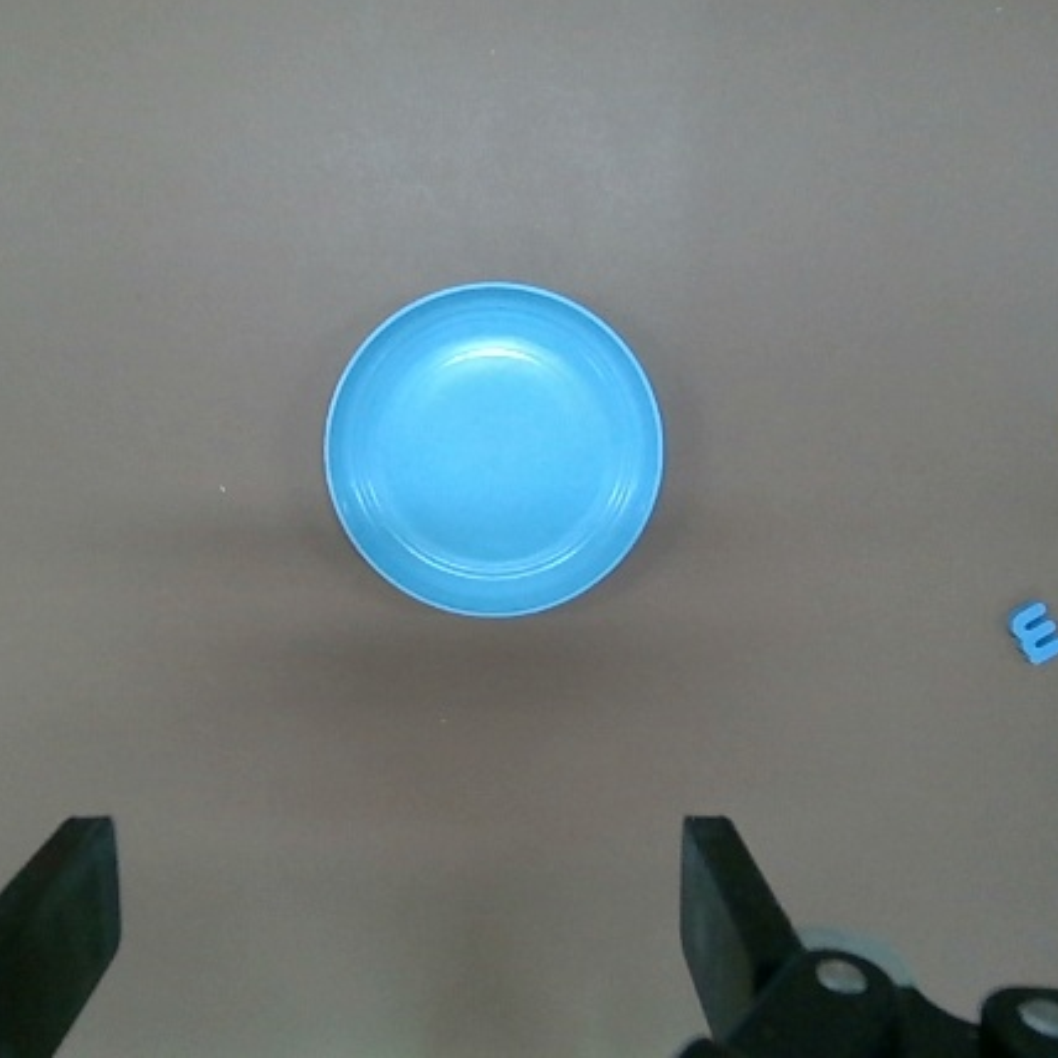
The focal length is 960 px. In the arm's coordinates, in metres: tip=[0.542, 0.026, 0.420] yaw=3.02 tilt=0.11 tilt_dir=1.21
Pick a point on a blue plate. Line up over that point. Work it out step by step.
Blue plate: pixel (495, 433)
Spot straight below the gripper: (464, 443)
Error right in the image ≈ 0.018 m
Error up in the image ≈ 0.005 m
Image right, in the arm's axes = (cos(yaw), sin(yaw)) = (cos(3.02), sin(3.02)) = (-0.993, 0.121)
Image up, in the arm's axes = (-sin(yaw), cos(yaw)) = (-0.121, -0.993)
Move = error right × image right + error up × image up = 0.018 × (-0.993, 0.121) + 0.005 × (-0.121, -0.993) = (-0.018, -0.003) m
Goal = tip + move = (0.542, 0.026) + (-0.018, -0.003) = (0.524, 0.023) m
Length of the move = √((-0.018)² + (-0.003)²) = 0.018 m
Lined up before moving (within 0.02 m)? 0.018 < 0.02, so yes
